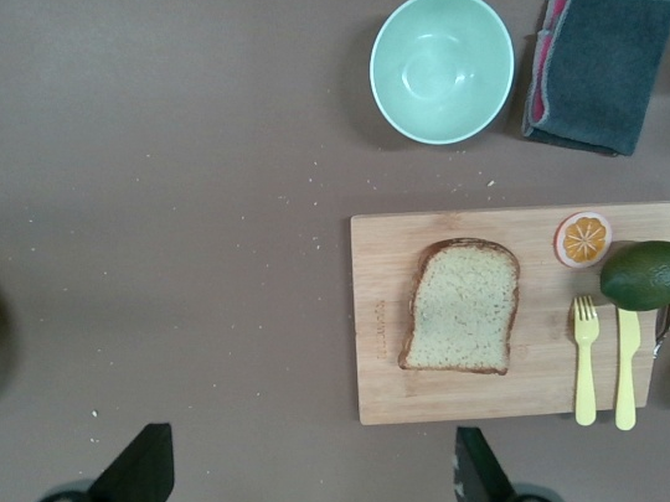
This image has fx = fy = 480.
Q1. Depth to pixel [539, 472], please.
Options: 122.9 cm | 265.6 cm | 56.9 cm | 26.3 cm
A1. 56.9 cm

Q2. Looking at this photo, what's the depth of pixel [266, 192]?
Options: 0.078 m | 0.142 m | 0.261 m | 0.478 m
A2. 0.478 m

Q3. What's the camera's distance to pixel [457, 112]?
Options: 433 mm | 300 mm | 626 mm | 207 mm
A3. 433 mm

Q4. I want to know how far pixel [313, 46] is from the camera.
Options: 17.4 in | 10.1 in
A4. 17.4 in

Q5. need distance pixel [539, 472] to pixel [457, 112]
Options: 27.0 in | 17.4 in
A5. 17.4 in

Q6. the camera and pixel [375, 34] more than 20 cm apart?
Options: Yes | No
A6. Yes

